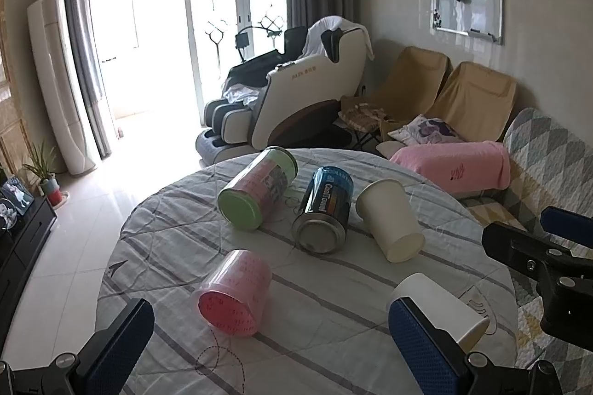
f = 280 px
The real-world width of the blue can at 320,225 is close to 5.9 centimetres.
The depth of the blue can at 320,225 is 31.0 centimetres.
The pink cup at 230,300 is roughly 8.0 centimetres across.
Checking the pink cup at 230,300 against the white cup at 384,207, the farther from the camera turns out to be the white cup.
